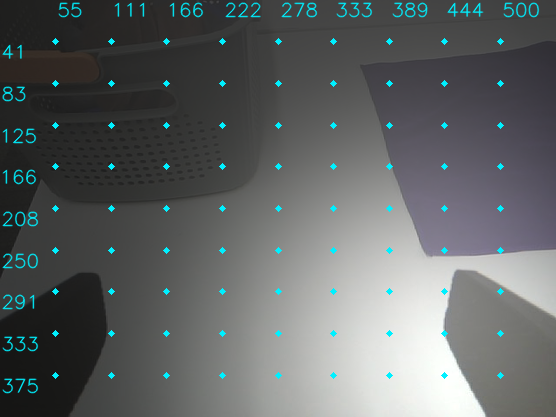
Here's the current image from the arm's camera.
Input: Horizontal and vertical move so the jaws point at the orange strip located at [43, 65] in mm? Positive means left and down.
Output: [167, -45]
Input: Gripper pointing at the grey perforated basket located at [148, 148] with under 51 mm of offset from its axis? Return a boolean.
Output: False
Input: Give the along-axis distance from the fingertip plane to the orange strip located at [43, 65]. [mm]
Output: 230
